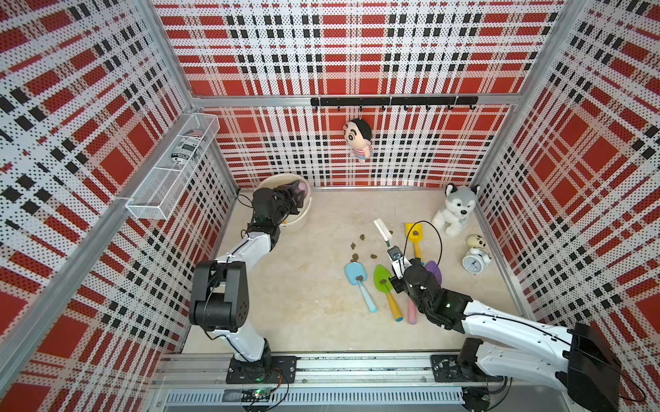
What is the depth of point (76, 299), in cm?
53.5
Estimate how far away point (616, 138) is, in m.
0.618
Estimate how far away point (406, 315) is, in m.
0.838
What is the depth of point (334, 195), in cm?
126.7
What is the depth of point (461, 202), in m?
0.930
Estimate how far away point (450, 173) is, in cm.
122.1
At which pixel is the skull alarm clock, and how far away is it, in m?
(474, 261), 0.918 m
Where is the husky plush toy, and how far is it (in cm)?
(459, 202), 93.1 cm
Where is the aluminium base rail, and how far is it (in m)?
(399, 380), 0.735 m
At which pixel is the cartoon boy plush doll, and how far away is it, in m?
(357, 134), 0.921 m
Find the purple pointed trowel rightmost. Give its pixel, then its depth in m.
(432, 266), 0.967 m
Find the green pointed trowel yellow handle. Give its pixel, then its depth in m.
(382, 279), 0.935 m
